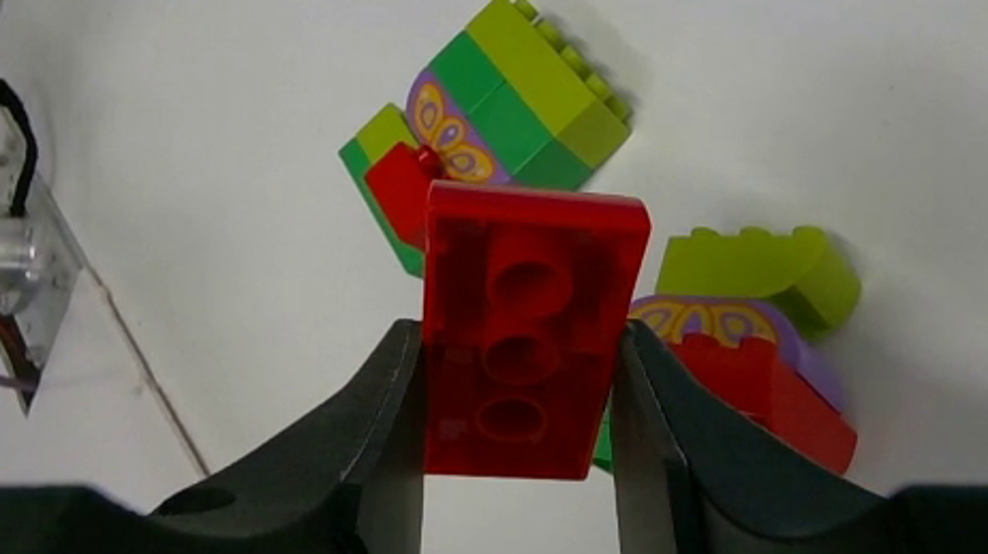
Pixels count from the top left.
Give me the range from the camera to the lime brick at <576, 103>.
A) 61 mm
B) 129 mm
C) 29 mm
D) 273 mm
D) 273 mm
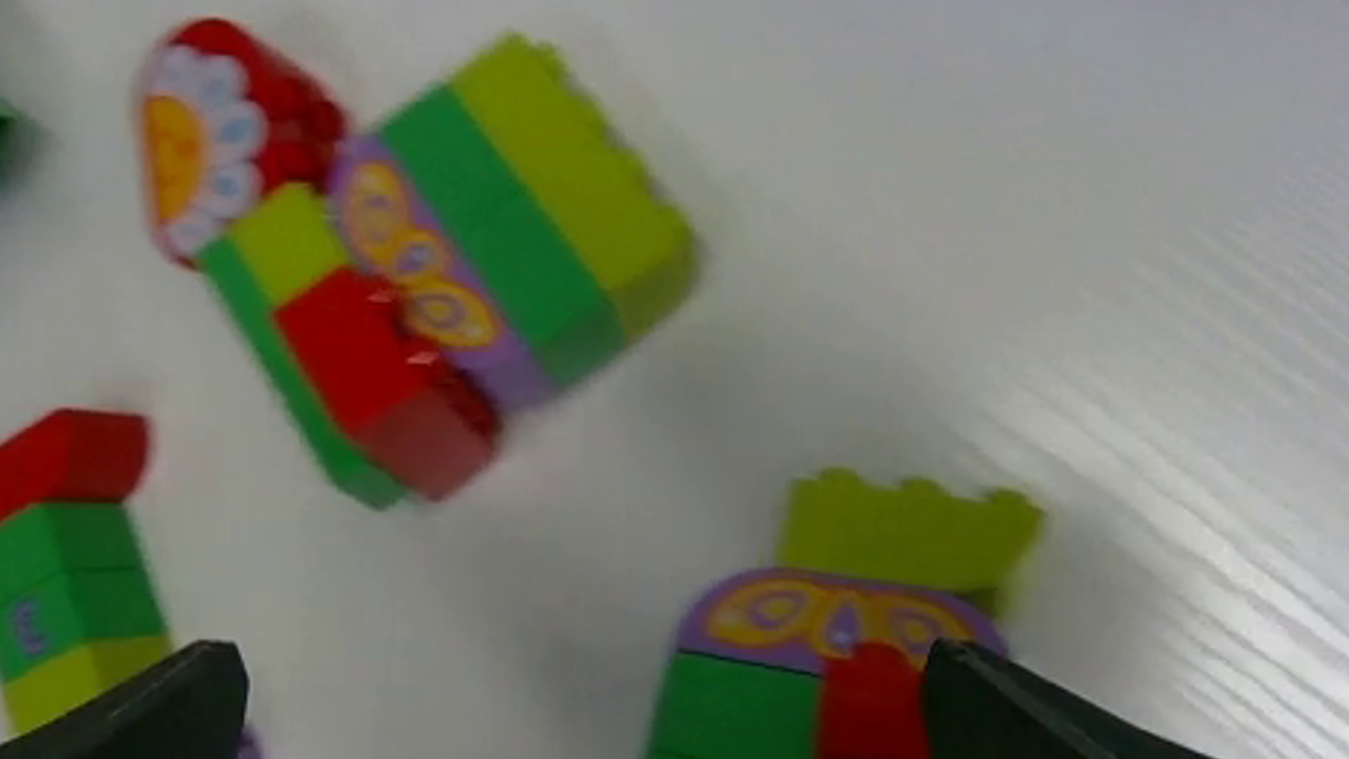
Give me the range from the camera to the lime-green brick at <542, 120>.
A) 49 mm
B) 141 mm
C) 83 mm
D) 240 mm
D) 240 mm
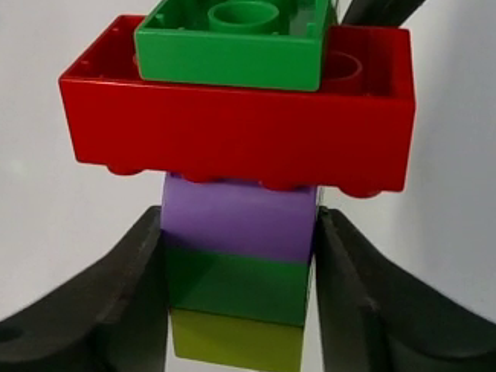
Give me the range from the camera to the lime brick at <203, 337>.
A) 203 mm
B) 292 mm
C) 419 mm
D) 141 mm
D) 141 mm
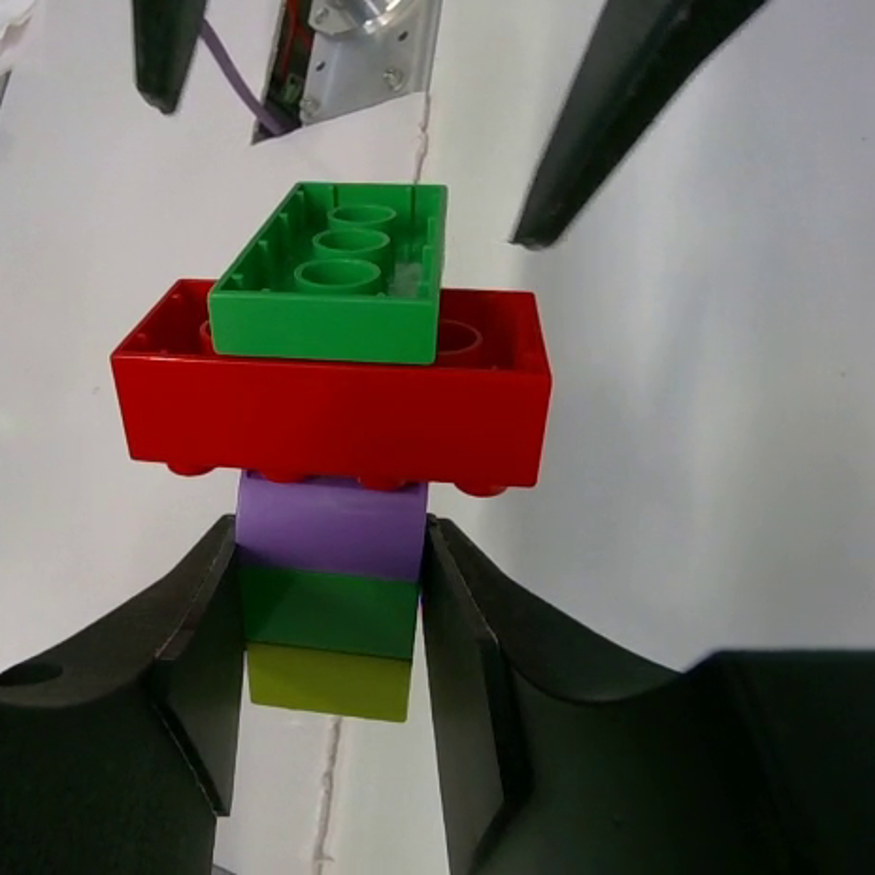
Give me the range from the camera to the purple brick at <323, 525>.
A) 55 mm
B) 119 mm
B) 119 mm
